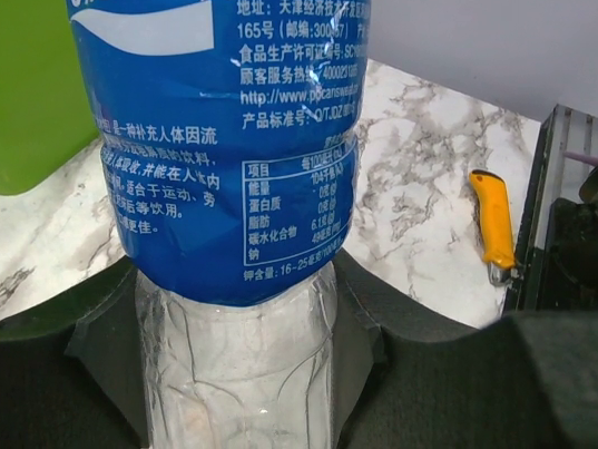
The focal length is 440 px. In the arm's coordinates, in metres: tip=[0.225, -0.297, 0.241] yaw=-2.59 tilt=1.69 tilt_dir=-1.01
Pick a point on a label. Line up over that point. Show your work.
Label: pixel (221, 26)
Going straight down, the gripper lands at: (226, 446)
Offset right in the image ≈ -0.008 m
Offset up in the image ≈ -0.026 m (measured parallel to the ground, though from here the point appears above the landing spot)
Image right, in the arm's axes = (cos(yaw), sin(yaw)) = (cos(-2.59), sin(-2.59)) = (-0.852, -0.524)
Image up, in the arm's axes = (-sin(yaw), cos(yaw)) = (0.524, -0.852)
Move = offset right · image right + offset up · image up = -0.008 · (-0.852, -0.524) + (-0.026) · (0.524, -0.852) = (-0.007, 0.026) m
Goal = tip + move = (0.225, -0.297) + (-0.007, 0.026) = (0.218, -0.271) m
Distance to move = √((-0.007)² + 0.026²) = 0.027 m
Lined up before moving (within 0.02 m)? 0.027 ≥ 0.02, so no
